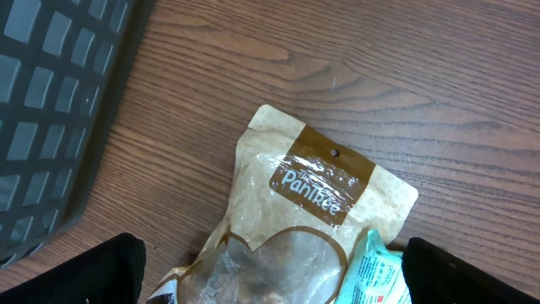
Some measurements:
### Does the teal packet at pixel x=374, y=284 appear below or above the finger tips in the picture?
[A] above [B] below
[B] below

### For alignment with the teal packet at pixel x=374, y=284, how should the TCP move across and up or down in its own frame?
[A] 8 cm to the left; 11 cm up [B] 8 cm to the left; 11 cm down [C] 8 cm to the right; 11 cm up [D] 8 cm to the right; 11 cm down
[D] 8 cm to the right; 11 cm down

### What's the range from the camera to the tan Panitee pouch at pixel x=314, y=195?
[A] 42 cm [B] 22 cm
[B] 22 cm

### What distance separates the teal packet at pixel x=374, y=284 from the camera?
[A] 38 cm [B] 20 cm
[B] 20 cm

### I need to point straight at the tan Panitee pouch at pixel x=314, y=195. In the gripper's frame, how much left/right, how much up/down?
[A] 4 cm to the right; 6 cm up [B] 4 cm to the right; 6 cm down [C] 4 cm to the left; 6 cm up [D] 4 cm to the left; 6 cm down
[B] 4 cm to the right; 6 cm down

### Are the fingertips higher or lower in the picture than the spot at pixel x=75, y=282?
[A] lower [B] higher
[B] higher

